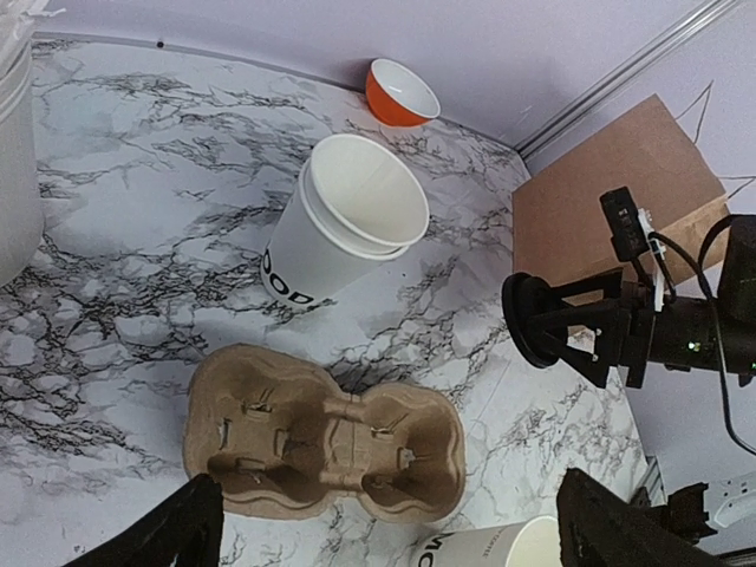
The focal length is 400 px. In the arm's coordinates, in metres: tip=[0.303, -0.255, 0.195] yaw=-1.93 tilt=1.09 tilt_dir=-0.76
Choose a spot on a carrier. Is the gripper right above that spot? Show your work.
Carrier: at (320, 438)
Where the gripper would land: (238, 494)
Gap right in the image ≈ 0.053 m
Gap up in the image ≈ 0.041 m
Image right, in the arm's axes = (cos(yaw), sin(yaw)) = (cos(-1.93), sin(-1.93)) = (-0.352, -0.936)
Image up, in the arm's axes = (-sin(yaw), cos(yaw)) = (0.936, -0.352)
Move = gap right * image right + gap up * image up = 0.053 * (-0.352, -0.936) + 0.041 * (0.936, -0.352) = (0.020, -0.064) m
New position = tip + move = (0.303, -0.255) + (0.020, -0.064) = (0.323, -0.319) m
Length of the move = sqrt(0.020^2 + (-0.064)^2) = 0.067 m
Lined up (within 0.02 m)? 0.067 >= 0.02, so no
